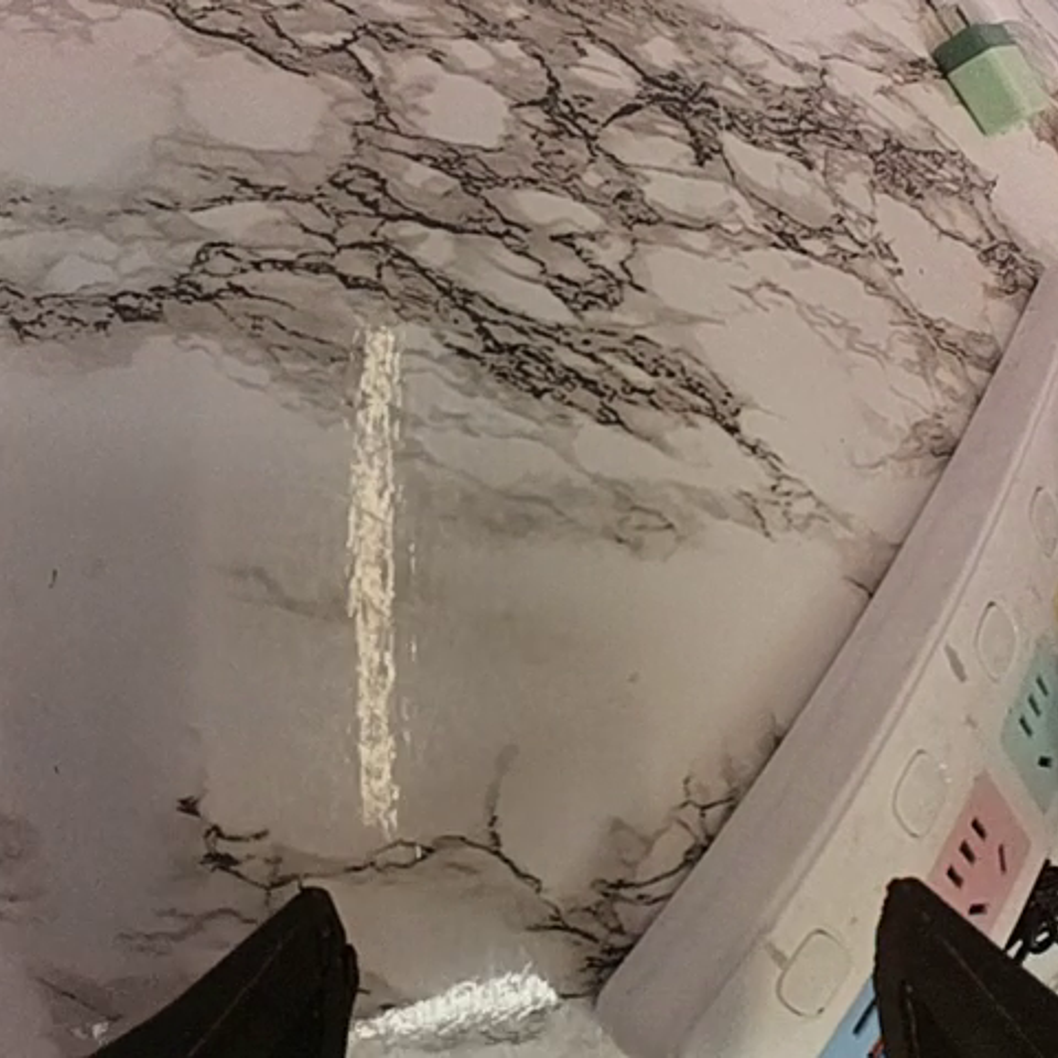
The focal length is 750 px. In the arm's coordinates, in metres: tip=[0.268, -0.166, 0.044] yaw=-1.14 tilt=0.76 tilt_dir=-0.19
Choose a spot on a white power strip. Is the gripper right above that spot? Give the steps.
White power strip: at (931, 759)
Going straight down, the gripper lands at: (514, 870)
Error right in the picture ≈ 0.077 m
Error up in the picture ≈ 0.016 m
Picture right, in the arm's axes = (cos(yaw), sin(yaw)) = (cos(-1.14), sin(-1.14)) = (0.418, -0.909)
Picture up, in the arm's axes = (-sin(yaw), cos(yaw)) = (0.909, 0.418)
Move = error right * picture right + error up * picture up = 0.077 * (0.418, -0.909) + 0.016 * (0.909, 0.418) = (0.047, -0.063) m
New position = tip + move = (0.268, -0.166) + (0.047, -0.063) = (0.315, -0.229) m
Distance to move = sqrt(0.047^2 + (-0.063)^2) = 0.079 m
Lined up (within 0.02 m)? 0.079 >= 0.02, so no
